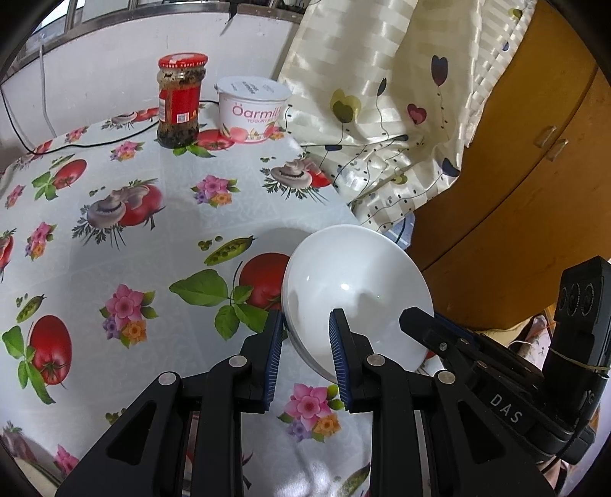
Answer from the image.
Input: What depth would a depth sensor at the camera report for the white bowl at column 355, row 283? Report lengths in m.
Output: The camera is 0.176 metres from the white bowl at column 355, row 283.
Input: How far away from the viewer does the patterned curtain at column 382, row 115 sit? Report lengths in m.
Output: Close to 0.395 metres.
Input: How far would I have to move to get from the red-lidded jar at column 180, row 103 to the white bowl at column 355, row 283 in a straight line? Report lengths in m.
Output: 0.295 metres
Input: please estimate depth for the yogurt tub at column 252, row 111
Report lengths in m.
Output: Approximately 0.276 metres.
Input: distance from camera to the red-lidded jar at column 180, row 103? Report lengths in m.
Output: The depth is 0.221 metres.
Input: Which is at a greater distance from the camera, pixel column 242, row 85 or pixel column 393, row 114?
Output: I think pixel column 393, row 114.
